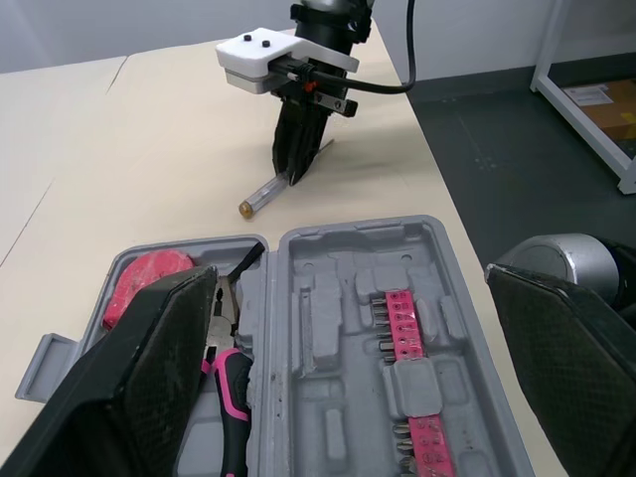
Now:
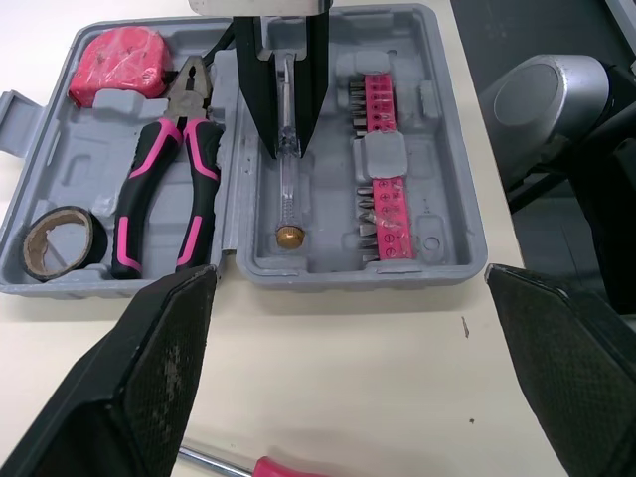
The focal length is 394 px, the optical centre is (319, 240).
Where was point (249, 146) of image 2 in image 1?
[280, 383]
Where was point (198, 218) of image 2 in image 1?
[230, 474]
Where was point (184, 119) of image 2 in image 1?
[213, 350]
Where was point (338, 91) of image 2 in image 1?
[361, 309]
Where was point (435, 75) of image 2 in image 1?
[454, 289]
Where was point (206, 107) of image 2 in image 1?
[234, 334]
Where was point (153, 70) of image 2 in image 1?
hidden
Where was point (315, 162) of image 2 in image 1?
[346, 392]
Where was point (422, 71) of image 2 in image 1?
[440, 283]
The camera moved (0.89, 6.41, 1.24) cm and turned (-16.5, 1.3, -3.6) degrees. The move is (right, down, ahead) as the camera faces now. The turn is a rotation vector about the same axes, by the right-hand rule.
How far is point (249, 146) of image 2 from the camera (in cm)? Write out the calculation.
Match in image 1: (280, 383)
Lens distortion: small
Without the rotation = (280, 383) rotated by (16.5, -1.3, 3.6) degrees = (268, 261)
Parallax in y = 261 − 146 = 115 px
Pixels from centre = 261 − 240 = 21 px
Depth = (focal length × move down − pixels from centre × move ahead) / parallax = (394 × 6.41 − 21 × 1.24) / 115 = (2525.54 − 26.04) / 115 = 2499.5 / 115 = 21.7 cm
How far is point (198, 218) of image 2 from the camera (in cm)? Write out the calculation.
Match in image 1: (230, 474)
Lens distortion: small
Without the rotation = (230, 474) rotated by (16.5, -1.3, 3.6) degrees = (221, 335)
Parallax in y = 335 − 218 = 117 px
Pixels from centre = 335 − 240 = 95 px
Depth = (focal length × move down − pixels from centre × move ahead) / parallax = (394 × 6.41 − 95 × 1.24) / 117 = (2525.54 − 117.8) / 117 = 2407.74 / 117 = 20.6 cm
